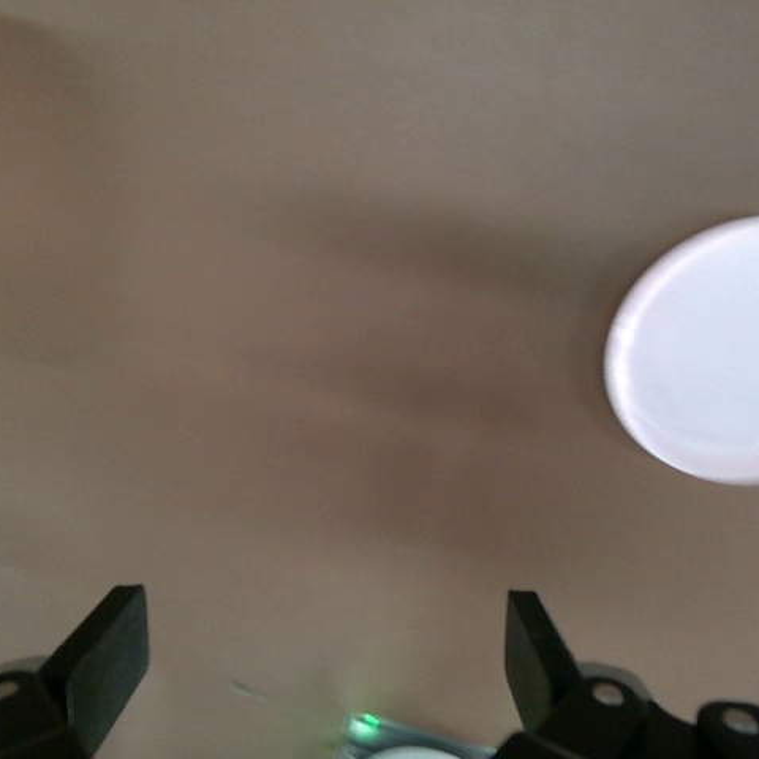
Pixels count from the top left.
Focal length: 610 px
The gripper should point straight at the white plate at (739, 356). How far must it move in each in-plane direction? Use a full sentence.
Lining the jaws up with the white plate at (739, 356) requires a translation of 10.5 in to the right and 1.9 in up.
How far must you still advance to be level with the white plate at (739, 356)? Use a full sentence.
In the pointing direction, the distance still to close between the jaws and the white plate at (739, 356) is 10.3 in.
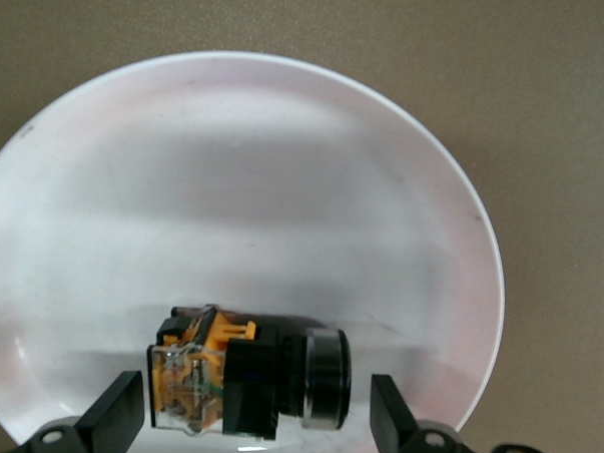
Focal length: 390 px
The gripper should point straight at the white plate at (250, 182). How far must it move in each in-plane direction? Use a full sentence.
Lining the jaws up with the white plate at (250, 182) requires a translation of 0.1 in to the left and 3.3 in up.
